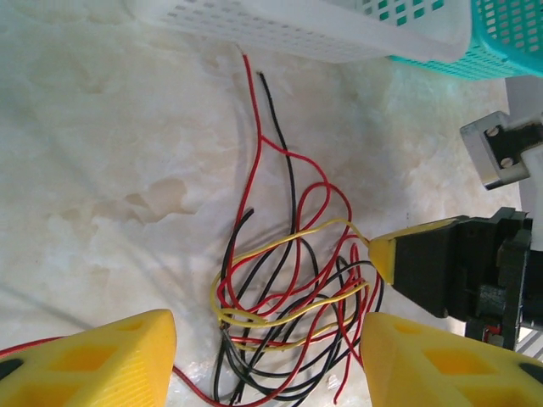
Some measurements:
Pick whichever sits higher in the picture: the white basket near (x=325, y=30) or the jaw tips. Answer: The white basket near (x=325, y=30).
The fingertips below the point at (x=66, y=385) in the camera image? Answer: No.
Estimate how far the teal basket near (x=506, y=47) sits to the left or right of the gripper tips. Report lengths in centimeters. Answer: 20.5 centimeters to the right.
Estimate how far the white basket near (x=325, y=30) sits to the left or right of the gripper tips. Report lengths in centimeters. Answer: 2.8 centimeters to the right.
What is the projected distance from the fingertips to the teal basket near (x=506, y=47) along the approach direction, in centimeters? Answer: 24.9 centimeters.
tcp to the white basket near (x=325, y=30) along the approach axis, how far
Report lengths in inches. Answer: 4.7 inches.
